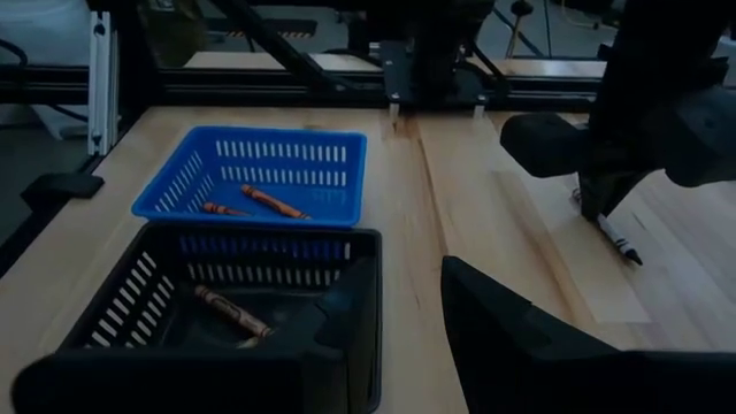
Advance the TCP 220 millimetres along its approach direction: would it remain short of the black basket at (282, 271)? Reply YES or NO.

NO

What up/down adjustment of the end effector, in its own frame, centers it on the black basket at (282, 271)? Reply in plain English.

In the gripper frame, the vertical correction needed to align with the black basket at (282, 271) is 7.7 centimetres down.

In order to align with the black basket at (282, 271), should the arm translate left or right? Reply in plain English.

Relative to the gripper, the black basket at (282, 271) is on the left.

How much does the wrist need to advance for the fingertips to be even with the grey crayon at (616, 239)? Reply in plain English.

Measured along the approach axis, the fingertips are short of the grey crayon at (616, 239) by 19.1 centimetres.

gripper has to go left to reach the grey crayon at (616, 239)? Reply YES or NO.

NO

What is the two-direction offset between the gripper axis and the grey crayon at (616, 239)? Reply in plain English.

The sideways and vertical offset from the gripper's axis to the grey crayon at (616, 239) is 19.8 centimetres right and 8.0 centimetres down.

